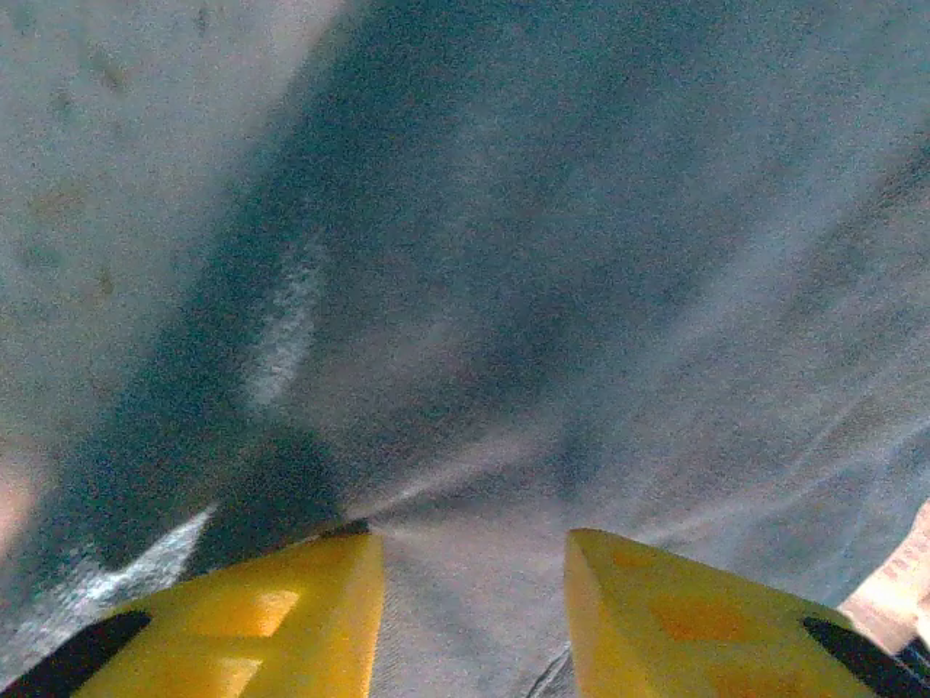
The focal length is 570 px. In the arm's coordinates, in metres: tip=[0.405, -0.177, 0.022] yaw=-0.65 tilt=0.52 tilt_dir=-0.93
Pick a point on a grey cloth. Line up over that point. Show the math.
Grey cloth: at (552, 290)
Spot straight below the gripper: (445, 512)
Offset right in the picture ≈ 0.019 m
Offset up in the picture ≈ 0.040 m
Picture right, in the arm's axes = (cos(yaw), sin(yaw)) = (cos(-0.65), sin(-0.65)) = (0.796, -0.605)
Picture up, in the arm's axes = (-sin(yaw), cos(yaw)) = (0.605, 0.796)
Move = offset right * picture right + offset up * picture up = 0.019 * (0.796, -0.605) + 0.040 * (0.605, 0.796) = (0.039, 0.020) m
New position = tip + move = (0.405, -0.177) + (0.039, 0.020) = (0.444, -0.157) m
Length of the move = sqrt(0.039^2 + 0.020^2) = 0.044 m
Lined up before the move (within 0.02 m)? 0.044 >= 0.02, so no
